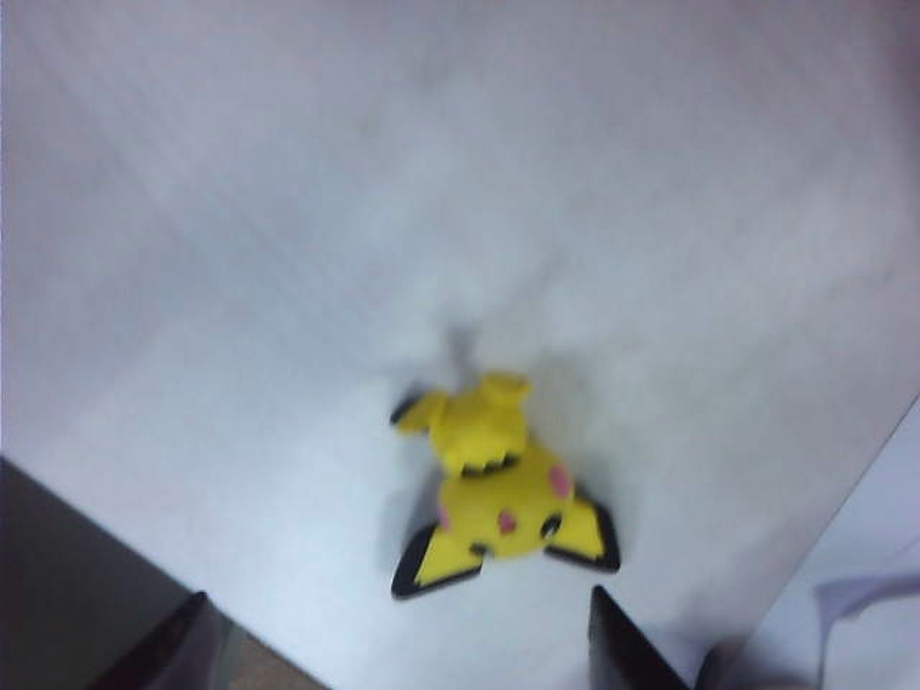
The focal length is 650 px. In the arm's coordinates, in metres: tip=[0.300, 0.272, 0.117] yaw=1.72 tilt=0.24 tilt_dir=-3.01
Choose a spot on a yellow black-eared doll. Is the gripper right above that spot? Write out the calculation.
Yellow black-eared doll: pixel (496, 482)
Going straight down, the gripper lands at: (435, 410)
Gap right in the image ~ 0.015 m
Gap up in the image ~ -0.013 m
Image right, in the arm's axes = (cos(yaw), sin(yaw)) = (cos(1.72), sin(1.72)) = (-0.149, 0.989)
Image up, in the arm's axes = (-sin(yaw), cos(yaw)) = (-0.989, -0.149)
Move = gap right * image right + gap up * image up = 0.015 * (-0.149, 0.989) + (-0.013) * (-0.989, -0.149) = (0.011, 0.017) m
New position = tip + move = (0.300, 0.272) + (0.011, 0.017) = (0.311, 0.289) m
Distance to move = sqrt(0.011**2 + 0.017**2) = 0.02025 m
Lined up (within 0.02 m)? 0.02025 >= 0.02, so no
